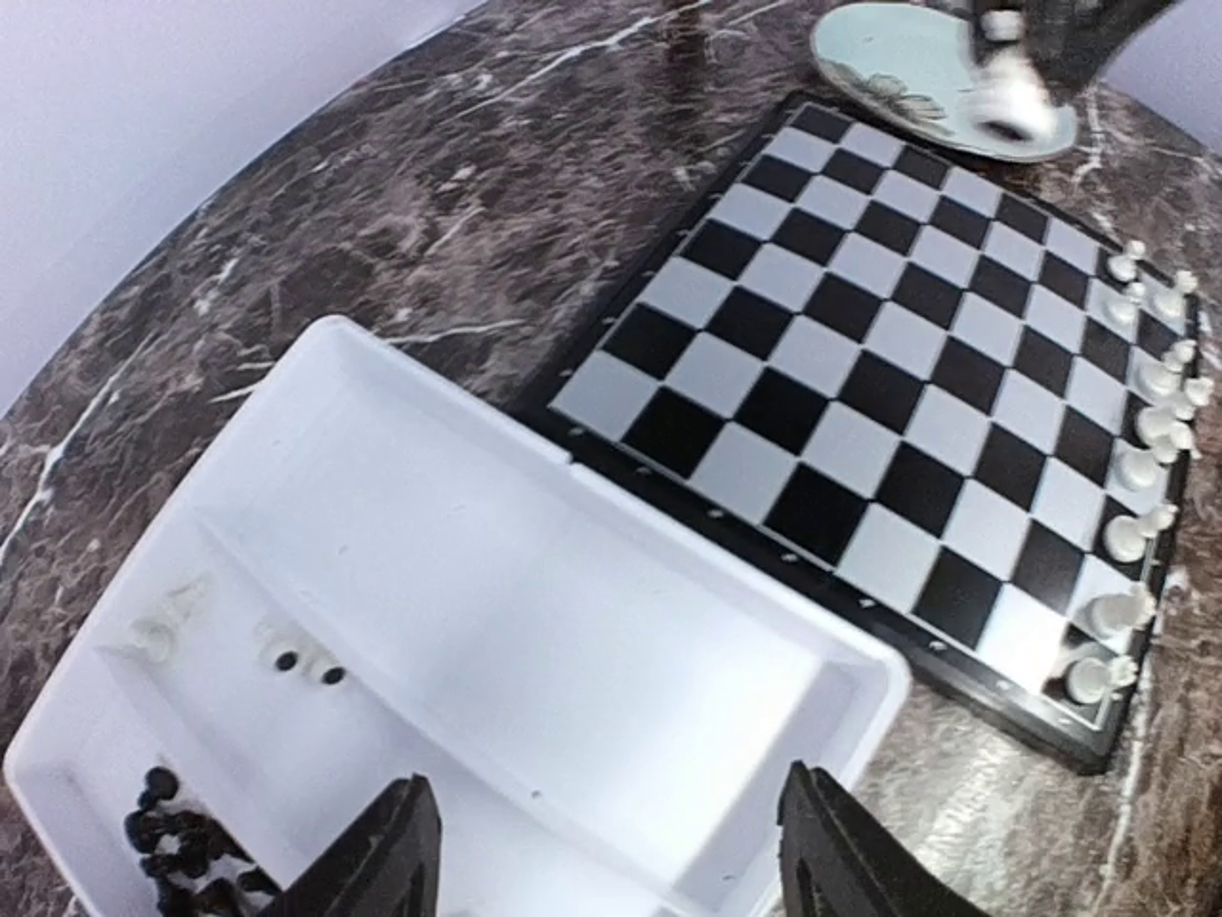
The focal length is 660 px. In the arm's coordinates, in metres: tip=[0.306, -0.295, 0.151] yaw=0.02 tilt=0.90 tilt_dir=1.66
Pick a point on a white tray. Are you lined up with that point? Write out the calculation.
White tray: pixel (604, 692)
Spot straight below the gripper: (641, 788)
Gap right in the picture ≈ -0.013 m
Gap up in the picture ≈ 0.036 m
Picture right, in the arm's axes = (cos(yaw), sin(yaw)) = (cos(0.02), sin(0.02)) = (1.000, 0.020)
Picture up, in the arm's axes = (-sin(yaw), cos(yaw)) = (-0.020, 1.000)
Move = gap right * picture right + gap up * picture up = -0.013 * (1.000, 0.020) + 0.036 * (-0.020, 1.000) = (-0.014, 0.036) m
Target = tip + move = (0.306, -0.295) + (-0.014, 0.036) = (0.292, -0.259) m
Length of the move = sqrt((-0.014)^2 + 0.036^2) = 0.039 m
Lined up (within 0.02 m)? 0.039 >= 0.02, so no
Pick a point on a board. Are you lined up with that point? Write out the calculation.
Board: pixel (863, 371)
Spot straight below the gripper: (641, 788)
Gap right in the picture ≈ 0.099 m
Gap up in the picture ≈ 0.157 m
Picture right, in the arm's axes = (cos(yaw), sin(yaw)) = (cos(0.02), sin(0.02)) = (1.000, 0.020)
Picture up, in the arm's axes = (-sin(yaw), cos(yaw)) = (-0.020, 1.000)
Move = gap right * picture right + gap up * picture up = 0.099 * (1.000, 0.020) + 0.157 * (-0.020, 1.000) = (0.096, 0.159) m
Target = tip + move = (0.306, -0.295) + (0.096, 0.159) = (0.402, -0.136) m
Length of the move = sqrt(0.096^2 + 0.159^2) = 0.186 m
Lined up (within 0.02 m)? 0.186 >= 0.02, so no
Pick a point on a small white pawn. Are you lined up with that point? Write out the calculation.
Small white pawn: pixel (1121, 266)
Spot straight below the gripper: (641, 788)
Gap right in the picture ≈ 0.274 m
Gap up in the picture ≈ 0.219 m
Picture right, in the arm's axes = (cos(yaw), sin(yaw)) = (cos(0.02), sin(0.02)) = (1.000, 0.020)
Picture up, in the arm's axes = (-sin(yaw), cos(yaw)) = (-0.020, 1.000)
Move = gap right * picture right + gap up * picture up = 0.274 * (1.000, 0.020) + 0.219 * (-0.020, 1.000) = (0.270, 0.224) m
Target = tip + move = (0.306, -0.295) + (0.270, 0.224) = (0.576, -0.071) m
Length of the move = sqrt(0.270^2 + 0.224^2) = 0.351 m
Lined up (within 0.02 m)? 0.351 >= 0.02, so no
